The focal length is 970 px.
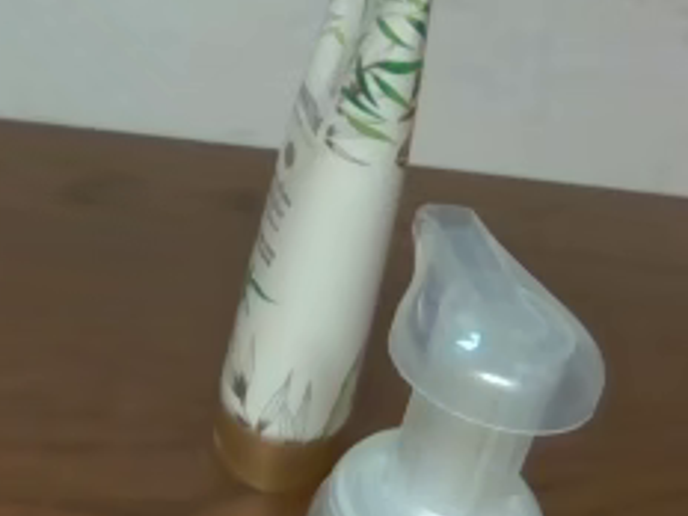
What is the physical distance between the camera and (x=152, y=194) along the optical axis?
537mm

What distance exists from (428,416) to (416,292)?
23 millimetres

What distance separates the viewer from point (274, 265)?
0.32 metres

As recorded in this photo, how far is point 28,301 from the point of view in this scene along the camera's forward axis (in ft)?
1.38

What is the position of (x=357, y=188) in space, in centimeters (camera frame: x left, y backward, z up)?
(-0.3, -29.2, 2.1)

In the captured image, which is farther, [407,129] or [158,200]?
[158,200]

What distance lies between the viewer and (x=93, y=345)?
40.3 cm

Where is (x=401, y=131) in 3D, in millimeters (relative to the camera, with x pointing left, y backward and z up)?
(-15, -286, 36)

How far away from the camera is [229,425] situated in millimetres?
349

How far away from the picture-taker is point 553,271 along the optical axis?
0.56 m

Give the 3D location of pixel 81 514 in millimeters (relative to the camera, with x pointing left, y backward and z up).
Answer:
(90, -320, -88)

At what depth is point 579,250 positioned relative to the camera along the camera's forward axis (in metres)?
0.60

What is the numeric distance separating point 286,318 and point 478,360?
166mm

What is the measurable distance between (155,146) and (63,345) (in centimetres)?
22.5

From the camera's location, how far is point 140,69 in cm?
58.6

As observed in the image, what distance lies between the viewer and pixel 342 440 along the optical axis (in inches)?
15.30

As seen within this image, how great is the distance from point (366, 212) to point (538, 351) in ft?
0.47

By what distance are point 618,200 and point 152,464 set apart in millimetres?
431

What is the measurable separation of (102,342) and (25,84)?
24.1 cm
